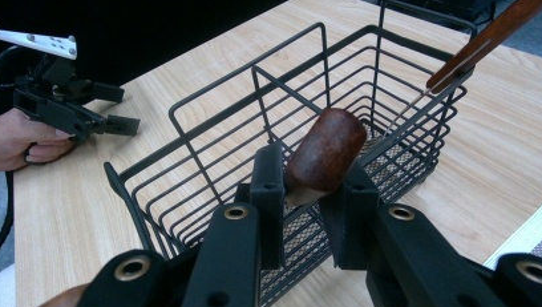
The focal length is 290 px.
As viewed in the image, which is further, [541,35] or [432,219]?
[541,35]

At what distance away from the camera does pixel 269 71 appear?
42.5 centimetres

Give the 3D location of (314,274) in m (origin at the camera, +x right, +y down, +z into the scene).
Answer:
(0.035, 0.097, 0.231)

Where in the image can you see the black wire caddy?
[211, 169]

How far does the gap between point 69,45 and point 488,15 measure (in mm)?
1770

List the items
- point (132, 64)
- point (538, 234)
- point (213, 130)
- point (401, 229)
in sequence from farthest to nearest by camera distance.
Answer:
1. point (132, 64)
2. point (213, 130)
3. point (538, 234)
4. point (401, 229)

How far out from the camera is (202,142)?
14.03 inches

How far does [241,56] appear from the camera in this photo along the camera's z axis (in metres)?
0.465

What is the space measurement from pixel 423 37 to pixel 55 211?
520 mm

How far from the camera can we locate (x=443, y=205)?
0.246 m

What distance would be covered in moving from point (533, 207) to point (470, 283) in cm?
25.5

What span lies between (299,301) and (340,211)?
0.567 feet

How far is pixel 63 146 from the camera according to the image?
375 millimetres

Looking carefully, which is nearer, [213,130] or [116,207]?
[116,207]

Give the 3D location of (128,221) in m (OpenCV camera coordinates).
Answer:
(-0.149, 0.071, 0.301)

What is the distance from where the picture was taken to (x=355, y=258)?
3.11 inches

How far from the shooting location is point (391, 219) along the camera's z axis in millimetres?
68

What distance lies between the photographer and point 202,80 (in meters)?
0.444
